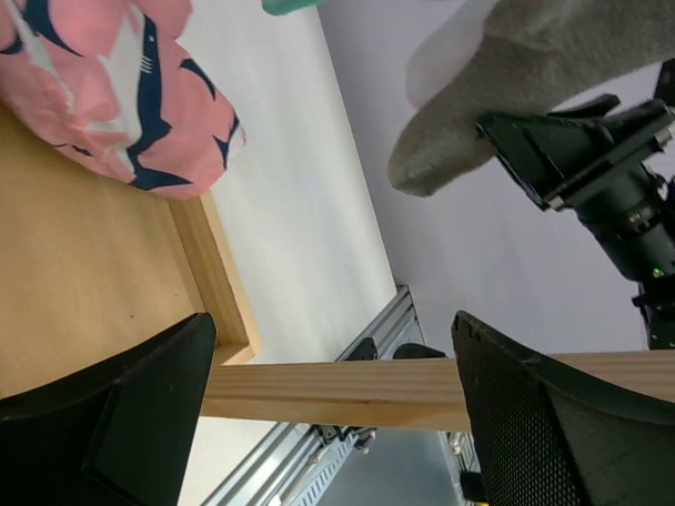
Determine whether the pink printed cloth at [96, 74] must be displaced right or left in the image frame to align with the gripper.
right
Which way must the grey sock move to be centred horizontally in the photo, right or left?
left
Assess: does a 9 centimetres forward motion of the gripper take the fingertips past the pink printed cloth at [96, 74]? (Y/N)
N
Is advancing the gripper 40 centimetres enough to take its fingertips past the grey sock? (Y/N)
Y
